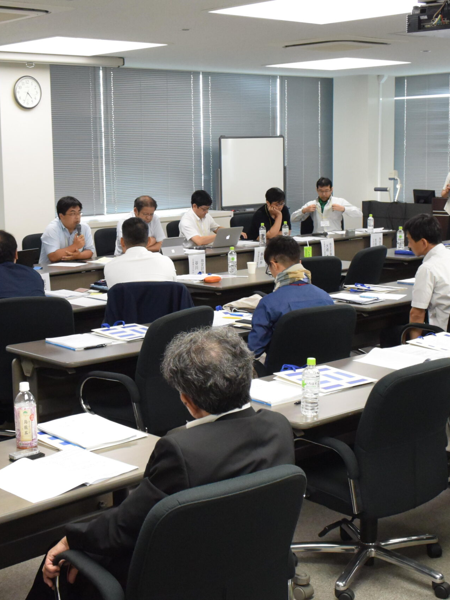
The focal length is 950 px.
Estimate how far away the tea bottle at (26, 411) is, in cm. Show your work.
Endpoints: (23, 381), (27, 449)
Real size ≈ 22.3 cm
Size in pixels = sqrt((27 - 23)^2 + (449 - 381)^2) = 68 px
Depth = focal length * real size / size in pixels = 950 * 22.3 / 68 = 311.5 cm
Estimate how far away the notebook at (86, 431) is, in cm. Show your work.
Endpoints: (38, 425), (147, 434)
Real size ≈ 38.5 cm
Size in pixels = sqrt((147 - 38)^2 + (434 - 425)^2) = 109 px
Depth = focal length * real size / size in pixels = 950 * 38.5 / 109 = 335.6 cm
